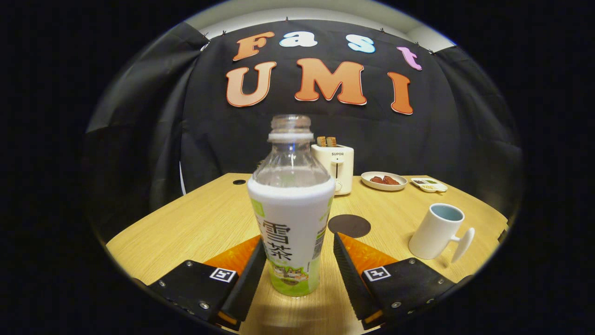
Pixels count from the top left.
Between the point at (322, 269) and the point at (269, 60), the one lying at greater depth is the point at (269, 60).
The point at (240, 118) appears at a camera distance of 67.7cm.
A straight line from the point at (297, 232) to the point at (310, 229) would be 0.9cm long.
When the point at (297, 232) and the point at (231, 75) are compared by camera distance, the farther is the point at (231, 75).
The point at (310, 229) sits 9.2cm from the camera.
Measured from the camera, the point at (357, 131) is 65.5cm away.
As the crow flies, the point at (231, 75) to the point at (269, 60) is 23.1cm.
